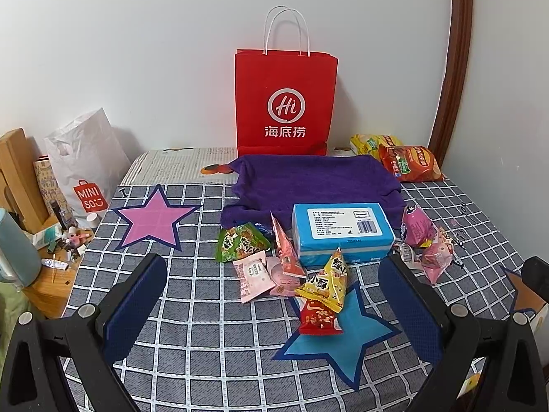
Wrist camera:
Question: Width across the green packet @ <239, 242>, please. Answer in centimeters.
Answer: 4.9 cm

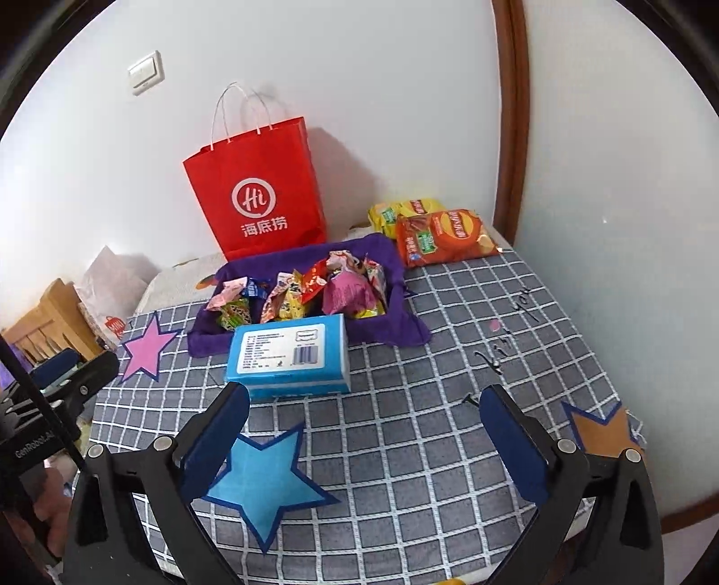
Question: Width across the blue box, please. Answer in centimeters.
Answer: 9.7 cm

